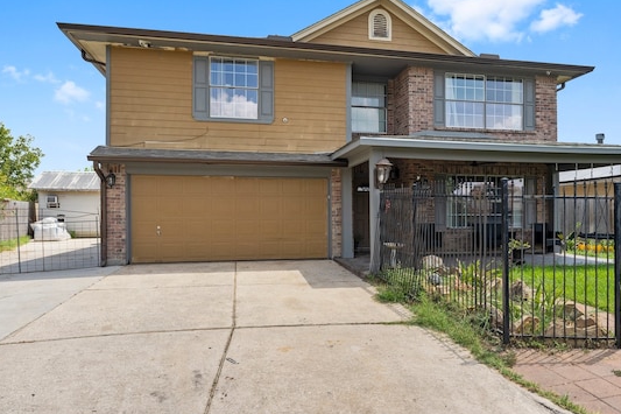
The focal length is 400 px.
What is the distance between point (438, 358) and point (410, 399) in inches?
39.1

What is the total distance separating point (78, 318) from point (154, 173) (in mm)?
5596

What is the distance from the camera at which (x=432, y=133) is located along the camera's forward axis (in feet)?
37.8

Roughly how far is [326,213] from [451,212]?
3.77 meters

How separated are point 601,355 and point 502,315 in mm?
1019

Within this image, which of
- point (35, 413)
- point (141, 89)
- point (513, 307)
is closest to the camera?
point (35, 413)

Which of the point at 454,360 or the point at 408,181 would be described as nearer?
the point at 454,360

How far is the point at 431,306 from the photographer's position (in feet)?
18.8

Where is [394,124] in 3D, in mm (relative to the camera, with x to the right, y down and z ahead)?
(2660, -2611, 12631)

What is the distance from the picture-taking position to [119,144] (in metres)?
10.6

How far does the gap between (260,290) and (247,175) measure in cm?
451

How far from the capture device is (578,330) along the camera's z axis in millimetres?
4540

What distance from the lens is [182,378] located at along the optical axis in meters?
3.77

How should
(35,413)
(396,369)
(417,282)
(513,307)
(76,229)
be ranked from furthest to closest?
(76,229) > (417,282) > (513,307) > (396,369) > (35,413)

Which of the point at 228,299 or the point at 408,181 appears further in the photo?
the point at 408,181

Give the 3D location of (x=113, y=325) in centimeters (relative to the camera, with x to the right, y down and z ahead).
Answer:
(-257, 156, 545)

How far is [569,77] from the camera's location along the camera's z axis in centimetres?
1243

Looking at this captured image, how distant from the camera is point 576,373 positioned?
372cm

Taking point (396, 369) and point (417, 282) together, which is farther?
point (417, 282)

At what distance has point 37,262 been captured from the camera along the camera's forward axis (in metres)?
12.1

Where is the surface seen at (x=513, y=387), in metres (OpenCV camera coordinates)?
(1.78, 1.58, 3.46)

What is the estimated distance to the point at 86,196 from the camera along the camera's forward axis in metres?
24.2

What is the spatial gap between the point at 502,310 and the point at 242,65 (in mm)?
9228
